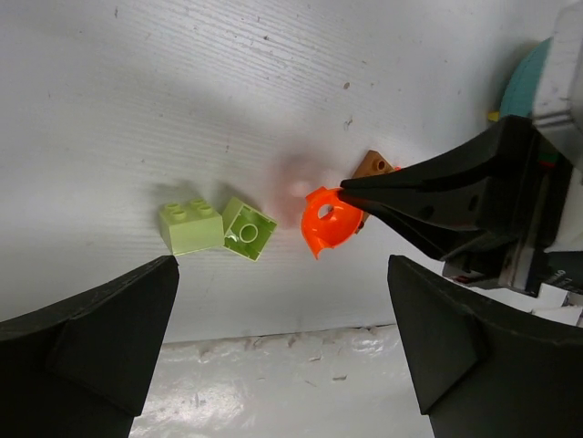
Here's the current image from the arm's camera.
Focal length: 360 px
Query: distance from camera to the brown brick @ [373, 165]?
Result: Close to 28.5 cm.
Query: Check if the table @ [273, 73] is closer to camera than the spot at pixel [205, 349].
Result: yep
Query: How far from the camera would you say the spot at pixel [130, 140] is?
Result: Looks like 20.2 cm.
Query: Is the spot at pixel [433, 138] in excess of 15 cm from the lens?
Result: yep
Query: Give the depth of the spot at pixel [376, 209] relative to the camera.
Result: Somewhere near 23.0 cm.
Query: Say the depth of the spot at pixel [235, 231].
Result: About 23.4 cm from the camera.
